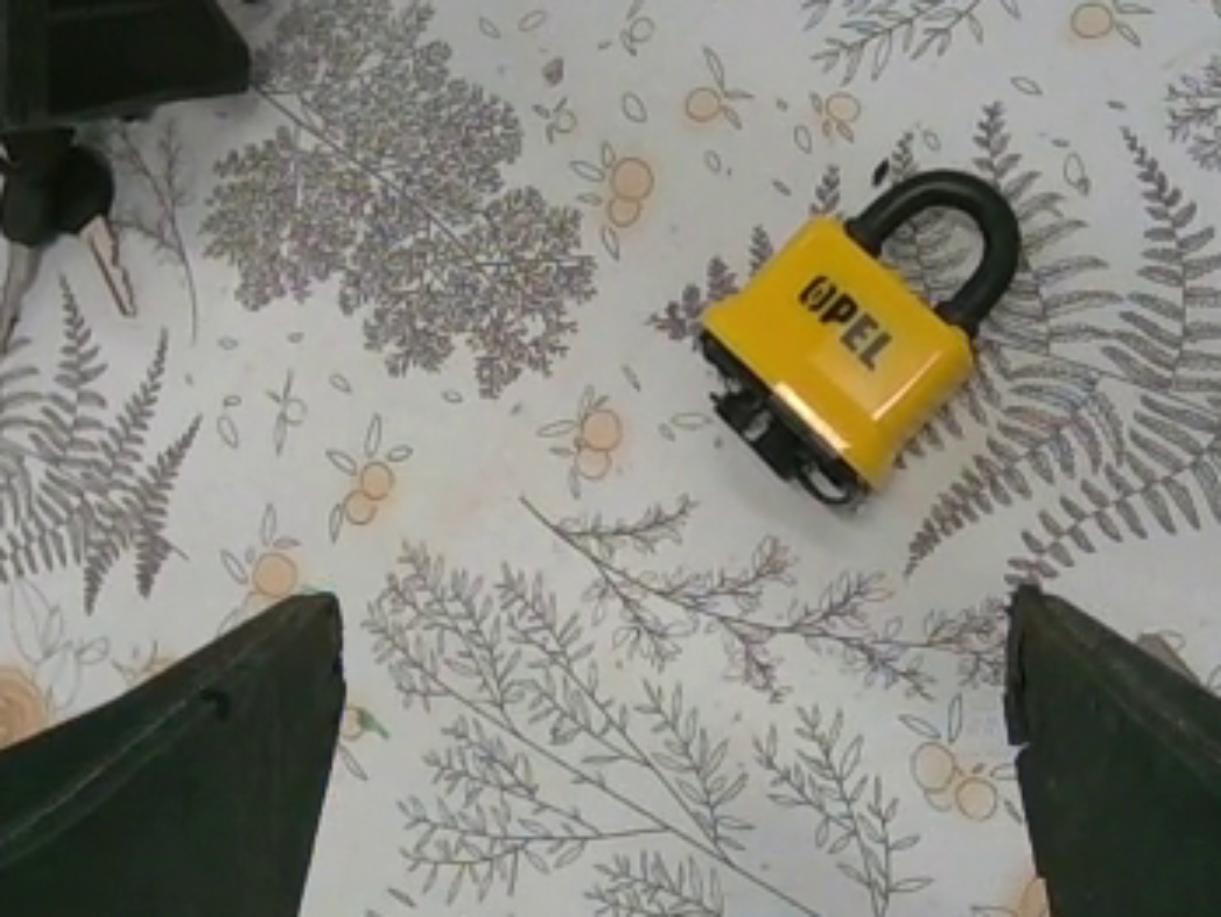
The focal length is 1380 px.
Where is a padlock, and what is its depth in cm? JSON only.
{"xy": [834, 362], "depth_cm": 27.0}
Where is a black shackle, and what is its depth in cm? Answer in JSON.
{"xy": [935, 190], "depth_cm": 28.3}
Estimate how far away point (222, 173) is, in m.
0.37
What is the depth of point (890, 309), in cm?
27.0
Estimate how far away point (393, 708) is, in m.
0.33
